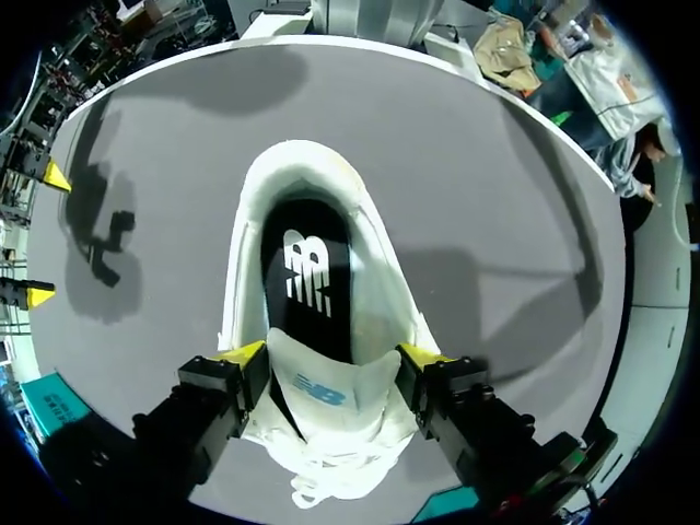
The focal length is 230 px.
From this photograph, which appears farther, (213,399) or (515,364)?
(515,364)

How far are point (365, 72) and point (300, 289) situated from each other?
0.266m

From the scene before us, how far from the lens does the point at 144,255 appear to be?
0.179 meters

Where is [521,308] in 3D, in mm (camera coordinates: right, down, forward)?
(211, 56, 209)

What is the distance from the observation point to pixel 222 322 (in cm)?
18.3

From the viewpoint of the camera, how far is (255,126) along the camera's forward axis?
19.5 cm

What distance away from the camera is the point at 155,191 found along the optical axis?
18.3 centimetres

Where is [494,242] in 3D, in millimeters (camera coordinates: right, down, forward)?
(164, -21, 210)

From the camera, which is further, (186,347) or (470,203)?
(470,203)

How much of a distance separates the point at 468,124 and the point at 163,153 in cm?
36.6

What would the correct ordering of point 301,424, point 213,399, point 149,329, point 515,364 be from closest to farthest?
point 213,399 → point 301,424 → point 149,329 → point 515,364

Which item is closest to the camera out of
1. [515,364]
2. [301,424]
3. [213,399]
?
[213,399]

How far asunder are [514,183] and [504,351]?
0.204 meters

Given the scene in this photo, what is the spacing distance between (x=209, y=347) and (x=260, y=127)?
0.723 feet

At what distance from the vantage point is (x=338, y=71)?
8.17 inches

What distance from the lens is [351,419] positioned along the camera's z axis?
0.286ft

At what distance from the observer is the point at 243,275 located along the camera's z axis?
0.101m

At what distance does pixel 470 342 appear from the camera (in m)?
0.201

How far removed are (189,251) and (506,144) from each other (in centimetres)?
39.3

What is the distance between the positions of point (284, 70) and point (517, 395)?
51.2 cm

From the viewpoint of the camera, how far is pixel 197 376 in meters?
0.057

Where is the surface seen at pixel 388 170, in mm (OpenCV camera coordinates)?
(44, -86, 203)
